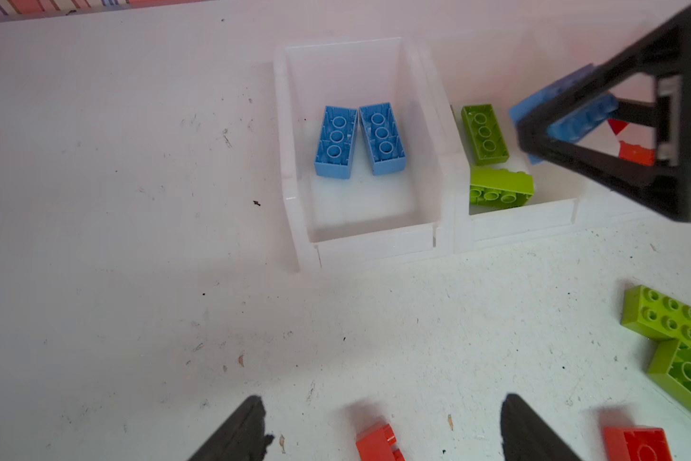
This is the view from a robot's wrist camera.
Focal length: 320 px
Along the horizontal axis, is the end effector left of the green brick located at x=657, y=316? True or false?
True.
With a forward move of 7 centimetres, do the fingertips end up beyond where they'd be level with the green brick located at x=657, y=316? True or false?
False.
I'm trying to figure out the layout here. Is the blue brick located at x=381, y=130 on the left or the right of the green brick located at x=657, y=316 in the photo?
Left.
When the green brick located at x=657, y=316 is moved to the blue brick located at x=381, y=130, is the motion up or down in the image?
Up.
